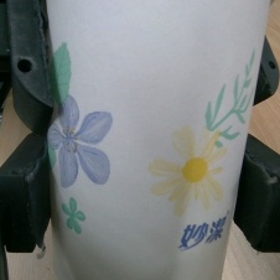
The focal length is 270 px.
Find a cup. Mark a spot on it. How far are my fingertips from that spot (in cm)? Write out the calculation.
Where the fingertips would meet: at (135, 151), depth ≈ 11.2 cm
Cup: at (144, 125), depth ≈ 5.7 cm
Forward = object depth − fingertip depth = 5.7 − 11.2 = -5.5 cm
Right of the fingertips ≈ -0.3 cm
Down from the fingertips ≈ -1.0 cm
Total distance = √(forward² + right² + down²) = √((-5.5)² + (-0.3)² + (-1.0)²) = 5.6 cm
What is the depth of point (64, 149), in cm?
6.6
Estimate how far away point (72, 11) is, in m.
0.056
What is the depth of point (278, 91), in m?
0.307
